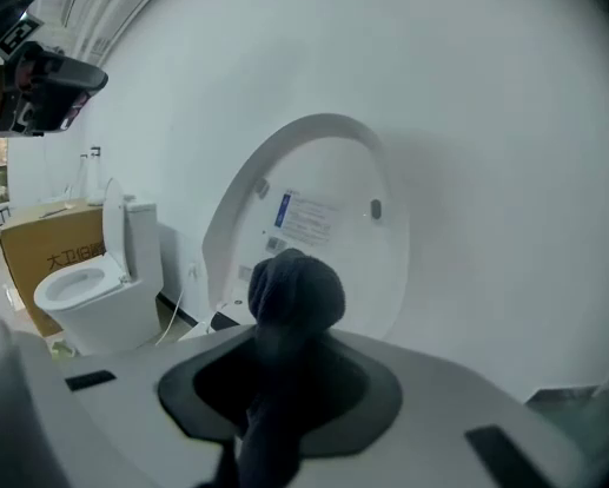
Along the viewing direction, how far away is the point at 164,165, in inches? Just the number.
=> 23.7
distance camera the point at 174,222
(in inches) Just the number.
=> 25.9
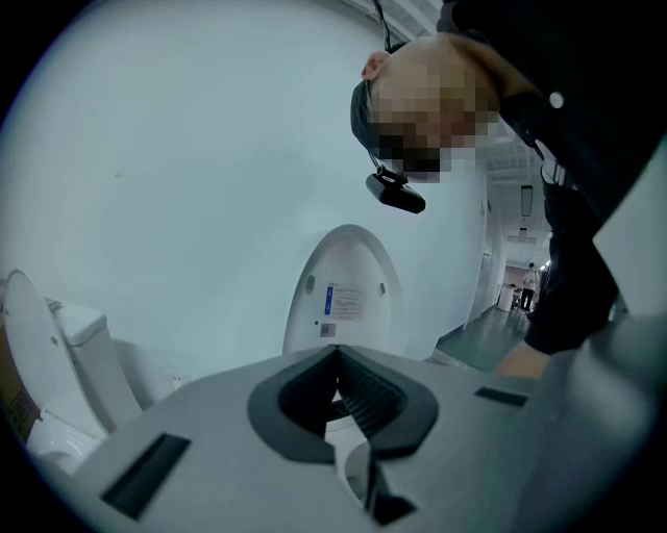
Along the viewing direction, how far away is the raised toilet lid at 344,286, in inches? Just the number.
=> 17.8
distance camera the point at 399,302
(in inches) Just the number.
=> 20.3
